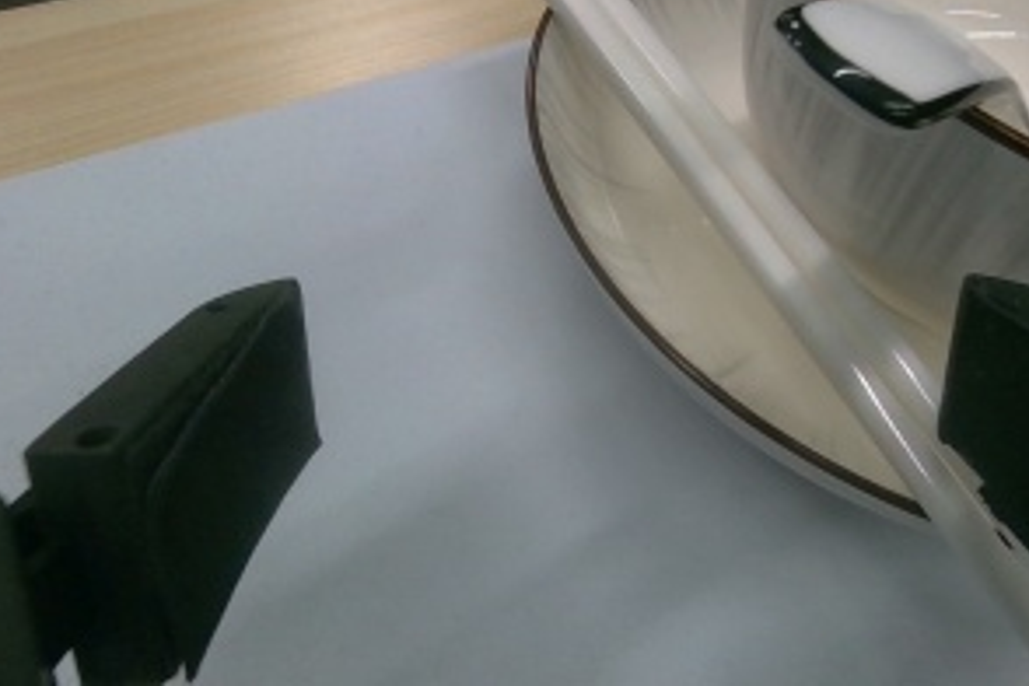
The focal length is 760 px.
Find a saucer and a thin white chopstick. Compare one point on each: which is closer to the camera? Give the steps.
Saucer: pixel (673, 278), depth ≈ 15.8 cm
Thin white chopstick: pixel (838, 323), depth ≈ 11.5 cm
Depths: 11.5 < 15.8
Closer to the camera: thin white chopstick
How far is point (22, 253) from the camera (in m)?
0.153
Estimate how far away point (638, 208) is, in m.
0.164
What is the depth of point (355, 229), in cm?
16.5
